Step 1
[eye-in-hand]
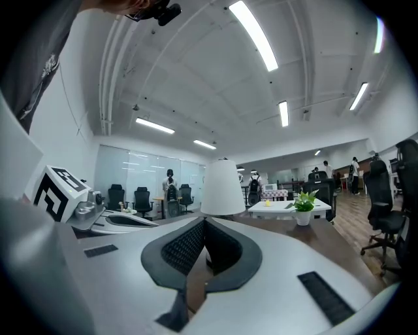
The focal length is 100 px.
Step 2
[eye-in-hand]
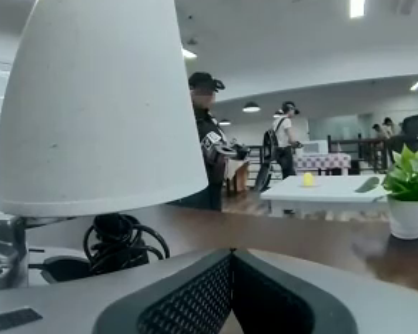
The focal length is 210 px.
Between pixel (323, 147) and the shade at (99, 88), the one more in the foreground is the shade at (99, 88).
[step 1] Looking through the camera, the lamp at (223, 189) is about 0.30 m away.
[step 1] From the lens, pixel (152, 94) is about 2.36 m away.
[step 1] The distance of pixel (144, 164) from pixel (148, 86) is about 2.61 m.
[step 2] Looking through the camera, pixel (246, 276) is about 0.10 m away.
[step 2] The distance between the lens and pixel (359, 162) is 4.01 m.
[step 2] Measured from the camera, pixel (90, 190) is 0.10 m away.
